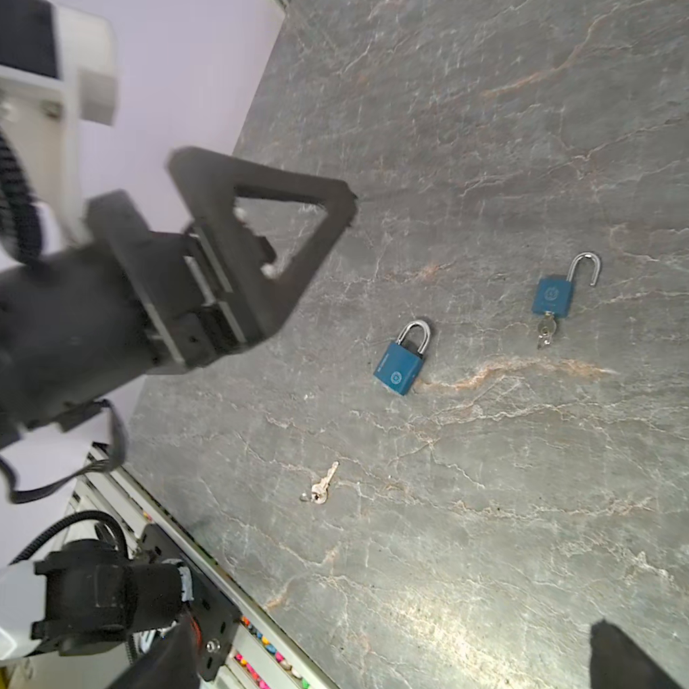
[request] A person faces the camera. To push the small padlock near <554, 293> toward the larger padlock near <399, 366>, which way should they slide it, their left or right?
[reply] right
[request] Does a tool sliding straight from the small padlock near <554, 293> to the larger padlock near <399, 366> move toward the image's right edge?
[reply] no
